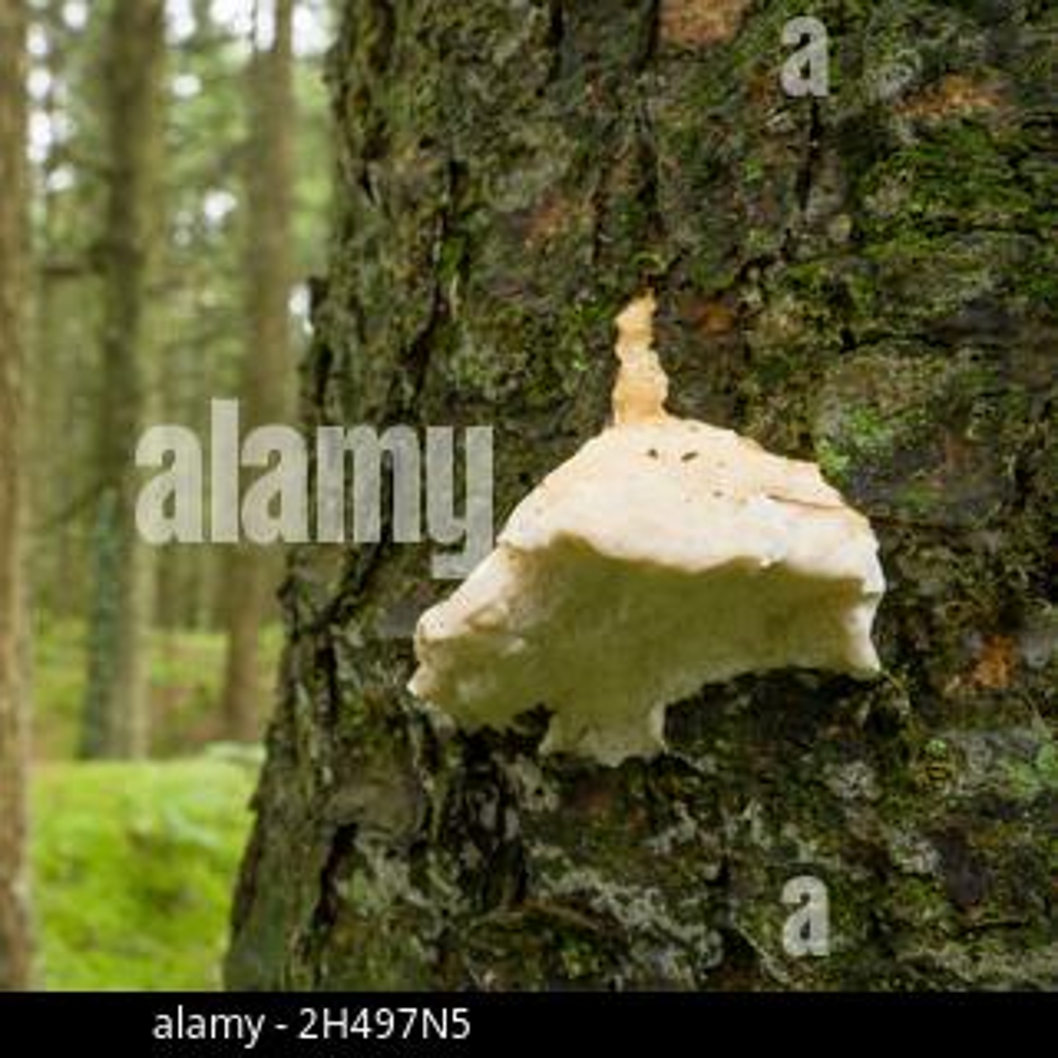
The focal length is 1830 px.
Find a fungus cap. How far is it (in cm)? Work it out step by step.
Position in the image: (652, 580)
Endpoints: (411, 682), (841, 497)
Apparent size = √((841 − 411)² + (682 − 497)²) = 468 px
Actual size ≈ 12.5 cm
Distance from the camera = focal length × actual size / apparent size = 1830 × 12.5 / 468 = 48.9 cm
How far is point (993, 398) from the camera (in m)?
0.509
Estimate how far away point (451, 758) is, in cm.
55.1
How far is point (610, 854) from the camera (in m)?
0.528
